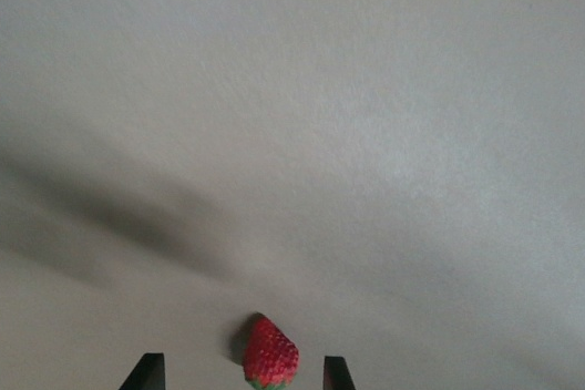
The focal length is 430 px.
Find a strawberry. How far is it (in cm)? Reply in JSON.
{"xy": [269, 353], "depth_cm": 21.8}
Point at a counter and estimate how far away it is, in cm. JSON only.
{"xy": [356, 125], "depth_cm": 21.1}
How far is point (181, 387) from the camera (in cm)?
25.1
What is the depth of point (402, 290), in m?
0.25
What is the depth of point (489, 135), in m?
0.22
